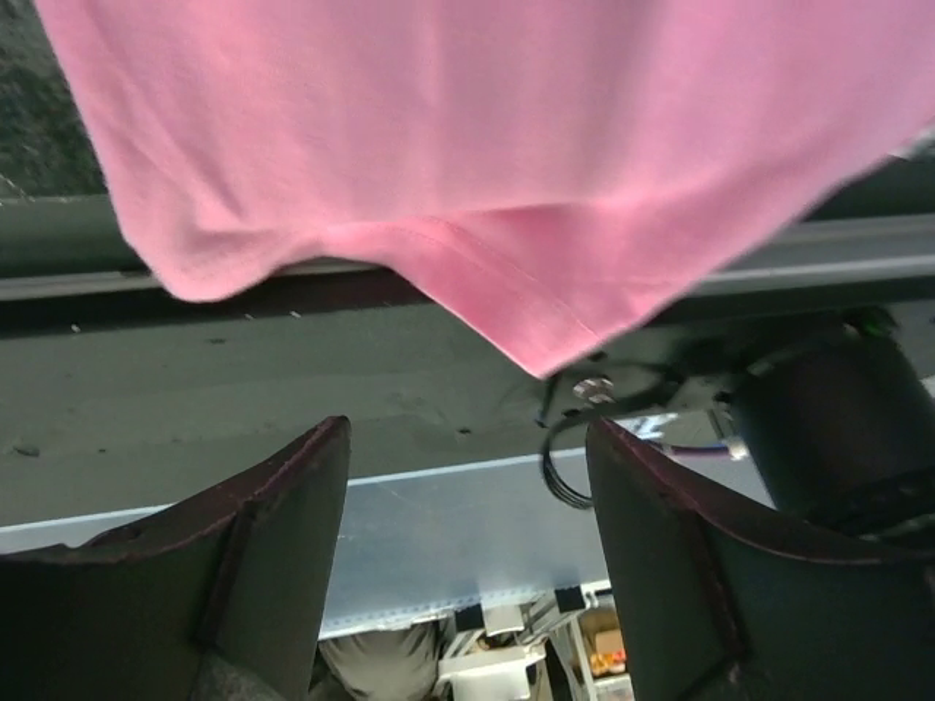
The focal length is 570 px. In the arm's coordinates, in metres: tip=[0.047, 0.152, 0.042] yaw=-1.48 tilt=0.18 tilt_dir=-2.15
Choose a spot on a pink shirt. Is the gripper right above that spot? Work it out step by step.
Pink shirt: at (552, 161)
Where the gripper would land: (448, 314)
Offset right in the image: about 0.027 m
Offset up in the image: about 0.051 m
Image right, in the arm's axes = (cos(yaw), sin(yaw)) = (cos(-1.48), sin(-1.48)) = (0.091, -0.996)
Image up, in the arm's axes = (-sin(yaw), cos(yaw)) = (0.996, 0.091)
Move = offset right * image right + offset up * image up = 0.027 * (0.091, -0.996) + 0.051 * (0.996, 0.091) = (0.053, -0.022) m
Target = tip + move = (0.047, 0.152) + (0.053, -0.022) = (0.100, 0.130) m
Distance to move = sqrt(0.053^2 + (-0.022)^2) = 0.057 m
Lined up (within 0.02 m)? 0.057 >= 0.02, so no
